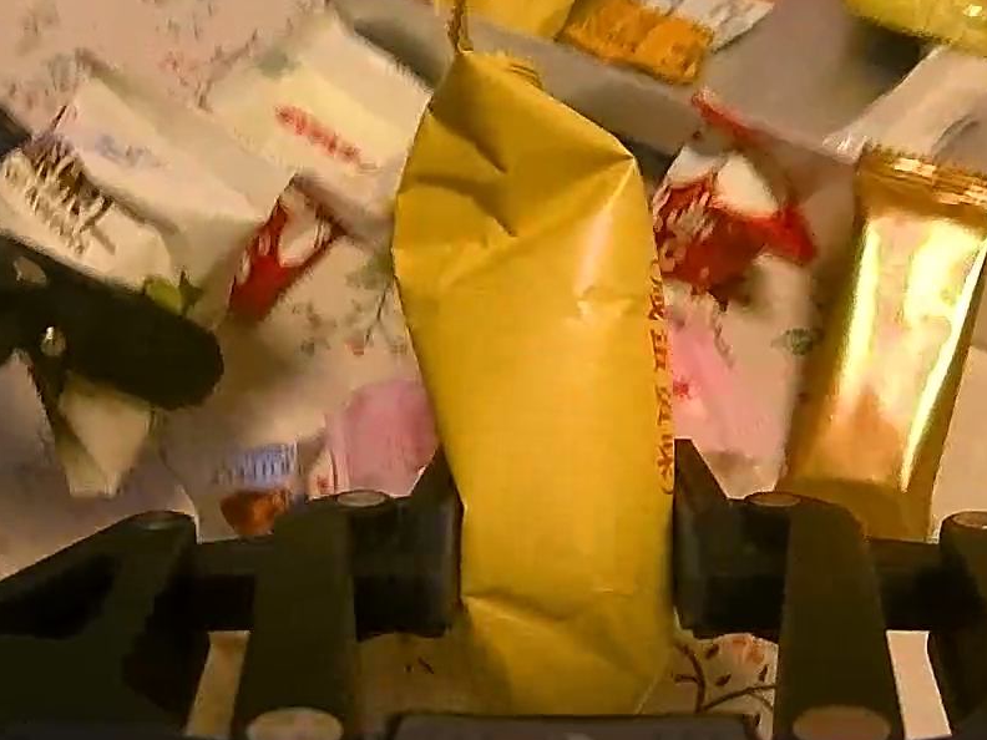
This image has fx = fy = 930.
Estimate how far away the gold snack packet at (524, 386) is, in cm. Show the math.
Actual span ~ 3.0 cm
Edge pixels: (429, 394), (666, 375)
Span in the image = sqrt((666 - 429)**2 + (394 - 375)**2) = 238 px
Depth = focal length * actual span / span in the image = 930 * 3.0 / 238 = 11.7 cm
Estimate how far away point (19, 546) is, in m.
0.199
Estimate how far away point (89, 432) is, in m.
0.155
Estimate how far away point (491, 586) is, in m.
0.109
